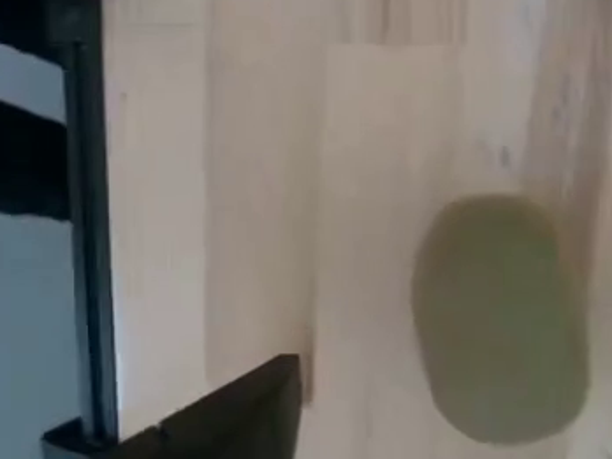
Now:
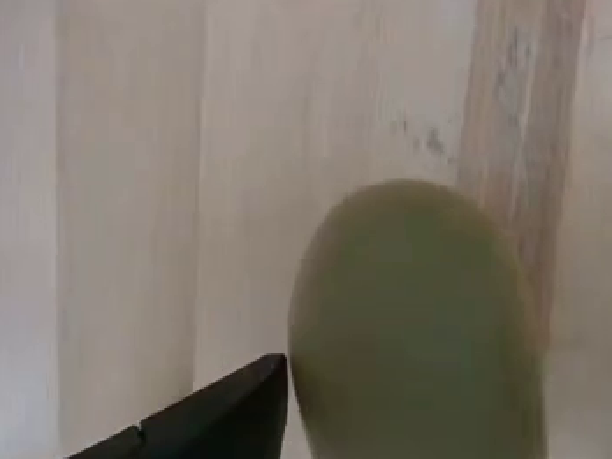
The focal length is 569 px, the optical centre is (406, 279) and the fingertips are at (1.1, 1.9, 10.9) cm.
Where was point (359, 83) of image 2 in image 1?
[447, 113]
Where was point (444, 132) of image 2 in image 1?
[512, 150]
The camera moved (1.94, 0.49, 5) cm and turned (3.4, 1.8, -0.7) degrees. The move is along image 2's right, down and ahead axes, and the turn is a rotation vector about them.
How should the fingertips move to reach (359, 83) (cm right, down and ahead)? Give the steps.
Same point in image 1: (447, 113)
Lens distortion: small
Corrected for the turn = (447, 113) rotated by (-3.4, -1.8, 0.7) degrees = (430, 150)
Shift in x = 430 − 359 = 71 px
Pixels from centre = 430 − 406 = 24 px
Depth = (focal length × move right − pixels from centre × move ahead) / shift = (569 × 1.94 − 24 × 5) / 71 = (1103.86 − 120) / 71 = 983.86 / 71 = 13.9 cm
Right of the camera = (x − centre x) × depth / focal length = (359 − 406) × 13.9 / 569 = -1.1 cm
Down from the camera = (y − centre y) × depth / focal length = (83 − 279) × 13.9 / 569 = -4.8 cm
From the fingertips = (right, down, depth) − fingertips = (-1.1, -4.8, 13.9) − (1.1, 1.9, 10.9) = (-2.2, -6.7, 3.0) cm
Between the fingers? no
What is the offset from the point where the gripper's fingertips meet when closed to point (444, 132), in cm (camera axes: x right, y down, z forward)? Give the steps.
Same point in image 1: (512, 150)
Lens distortion: small
Corrected for the turn = (512, 150) rotated by (-3.4, -1.8, 0.7) degrees = (494, 187)
Shift in y = 187 − 132 = 55 px
Pixels from centre = 187 − 279 = -92 px
Depth = (focal length × move down − pixels from centre × move ahead) / shift = (569 × 0.49 − (-92) × 5) / 55 = (278.81 − (-460)) / 55 = 738.81 / 55 = 13.4 cm
Right of the camera = (x − centre x) × depth / focal length = (444 − 406) × 13.4 / 569 = 0.9 cm
Down from the camera = (y − centre y) × depth / focal length = (132 − 279) × 13.4 / 569 = -3.5 cm
From the fingertips = (right, down, depth) − fingertips = (0.9, -3.5, 13.4) − (1.1, 1.9, 10.9) = (-0.2, -5.4, 2.5) cm
Between the fingers? no
